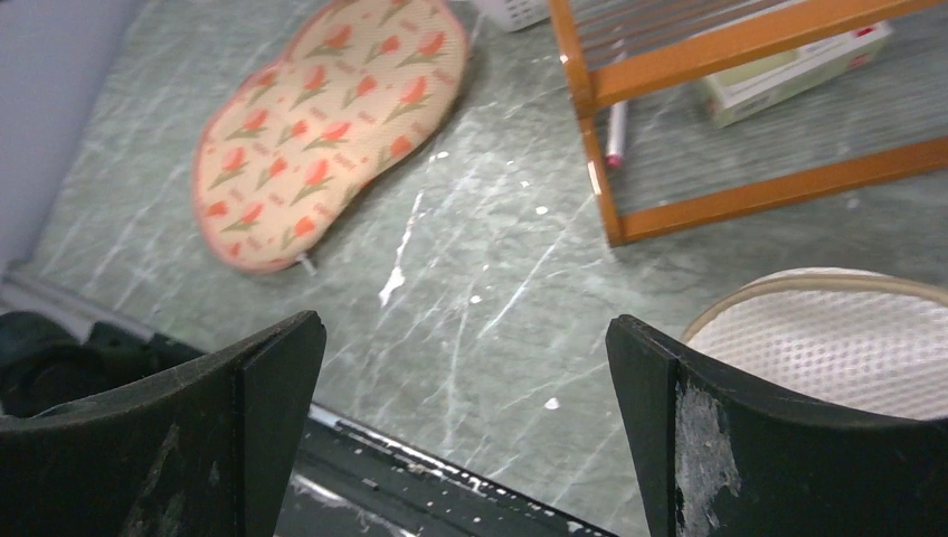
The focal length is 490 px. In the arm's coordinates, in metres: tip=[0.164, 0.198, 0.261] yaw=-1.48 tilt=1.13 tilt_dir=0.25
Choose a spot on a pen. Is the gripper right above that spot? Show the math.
Pen: at (614, 134)
Spot straight below the gripper: (575, 361)
Error right in the picture ≈ 0.041 m
Error up in the picture ≈ 0.173 m
Picture right, in the arm's axes = (cos(yaw), sin(yaw)) = (cos(-1.48), sin(-1.48)) = (0.091, -0.996)
Picture up, in the arm's axes = (-sin(yaw), cos(yaw)) = (0.996, 0.091)
Move = error right * picture right + error up * picture up = 0.041 * (0.091, -0.996) + 0.173 * (0.996, 0.091) = (0.176, -0.025) m
Target = tip + move = (0.164, 0.198) + (0.176, -0.025) = (0.340, 0.173) m
Length of the move = sqrt(0.176^2 + (-0.025)^2) = 0.178 m
Lined up (within 0.02 m)? 0.178 >= 0.02, so no
